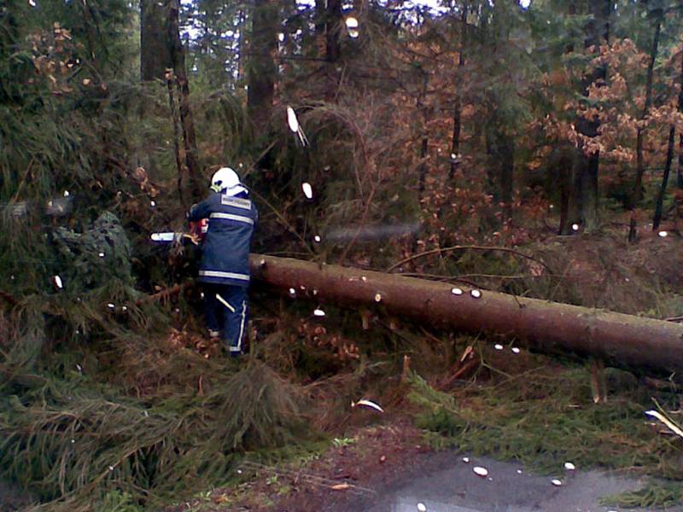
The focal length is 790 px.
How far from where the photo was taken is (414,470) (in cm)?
521

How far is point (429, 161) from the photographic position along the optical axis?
30.9 feet

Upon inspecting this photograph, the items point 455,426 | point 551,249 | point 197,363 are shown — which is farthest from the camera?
point 551,249

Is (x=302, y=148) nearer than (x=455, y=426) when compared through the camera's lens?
No

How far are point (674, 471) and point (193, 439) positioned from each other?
3.15 m

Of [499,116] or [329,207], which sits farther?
[499,116]

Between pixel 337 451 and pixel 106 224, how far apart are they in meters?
2.96

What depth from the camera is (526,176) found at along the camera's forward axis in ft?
48.4

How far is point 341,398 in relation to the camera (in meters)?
6.47

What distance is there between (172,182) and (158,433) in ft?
12.0

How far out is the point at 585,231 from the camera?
1170 centimetres

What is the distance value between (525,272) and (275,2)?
4.36 m

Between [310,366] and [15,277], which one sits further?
[310,366]

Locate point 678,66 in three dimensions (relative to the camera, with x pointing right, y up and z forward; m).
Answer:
(5.90, 3.31, 13.80)

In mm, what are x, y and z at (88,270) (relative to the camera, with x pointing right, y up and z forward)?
(-2106, -117, 6559)

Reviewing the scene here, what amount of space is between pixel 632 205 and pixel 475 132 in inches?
220

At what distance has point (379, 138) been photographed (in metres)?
8.00

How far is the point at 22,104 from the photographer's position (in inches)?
255

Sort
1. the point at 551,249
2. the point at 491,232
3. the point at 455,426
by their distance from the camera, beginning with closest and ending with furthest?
the point at 455,426, the point at 551,249, the point at 491,232

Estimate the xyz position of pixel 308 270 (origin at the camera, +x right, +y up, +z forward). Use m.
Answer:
(-0.33, -0.14, 7.84)

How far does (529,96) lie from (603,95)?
1416mm

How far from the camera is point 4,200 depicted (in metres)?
6.35

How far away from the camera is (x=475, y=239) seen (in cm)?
961
